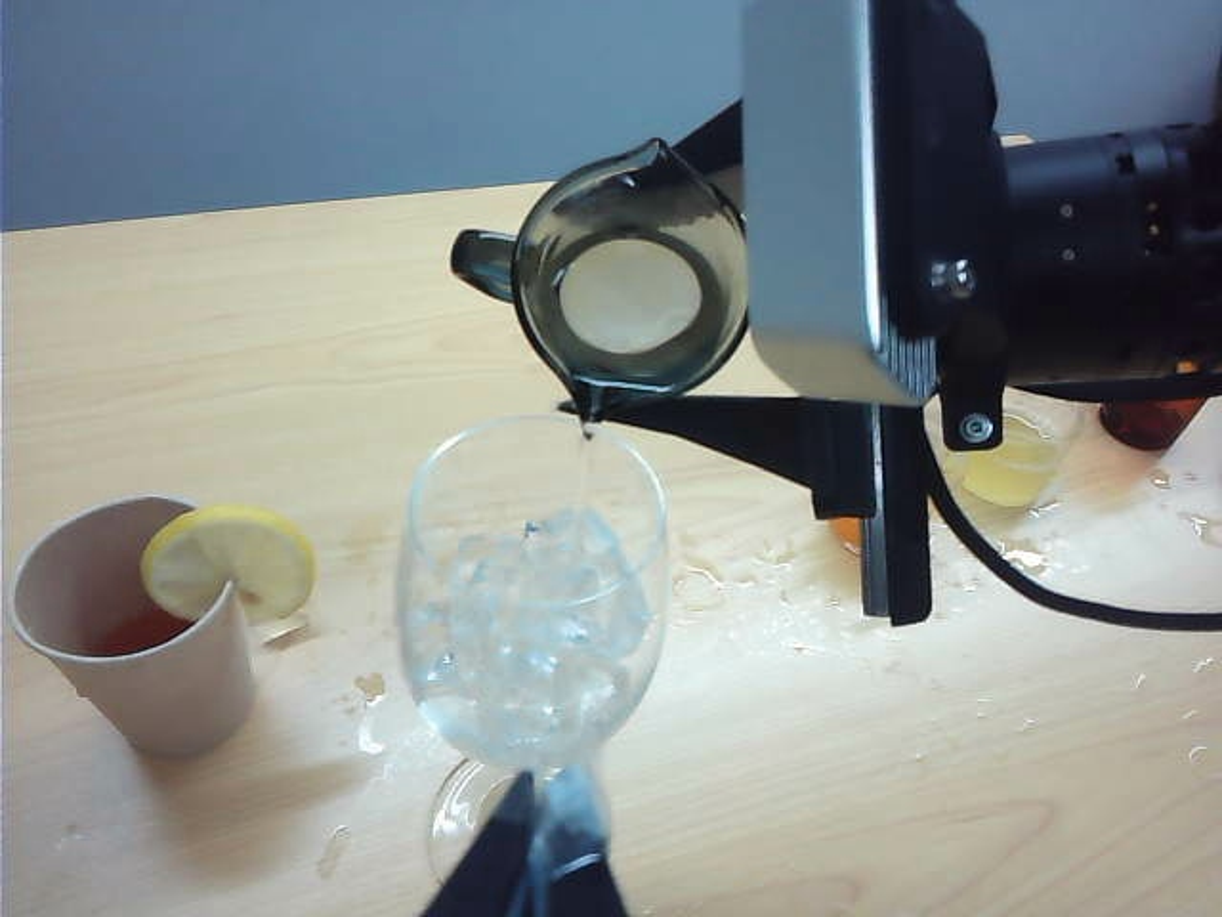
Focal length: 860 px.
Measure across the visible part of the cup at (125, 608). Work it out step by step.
Physical span: about 10.7 cm
Edge pixels: (78, 517), (198, 751)
Span in pixels = sqrt((198 - 78)^2 + (751 - 517)^2) = 263 px
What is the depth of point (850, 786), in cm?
38.5
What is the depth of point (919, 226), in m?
0.125
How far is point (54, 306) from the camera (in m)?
0.557
